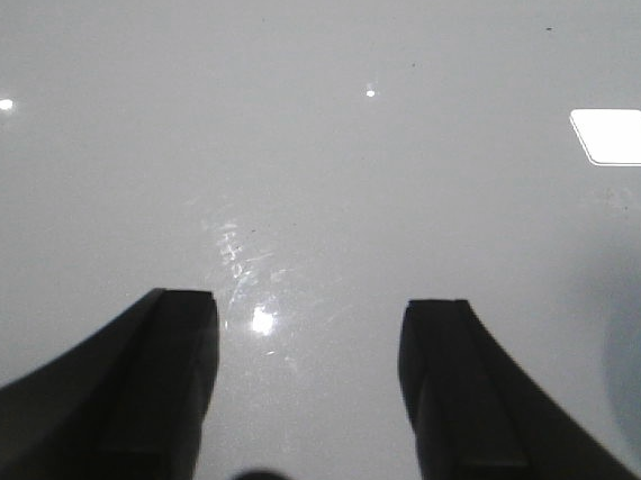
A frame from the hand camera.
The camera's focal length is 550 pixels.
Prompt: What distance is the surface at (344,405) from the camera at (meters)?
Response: 0.317

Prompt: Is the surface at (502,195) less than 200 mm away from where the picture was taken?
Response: No.

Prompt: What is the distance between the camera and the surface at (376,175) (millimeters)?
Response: 433

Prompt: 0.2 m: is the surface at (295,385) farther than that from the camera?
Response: Yes.

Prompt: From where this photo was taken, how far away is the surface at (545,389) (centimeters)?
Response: 32.5

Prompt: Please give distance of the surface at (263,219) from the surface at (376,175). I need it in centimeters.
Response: 9.8

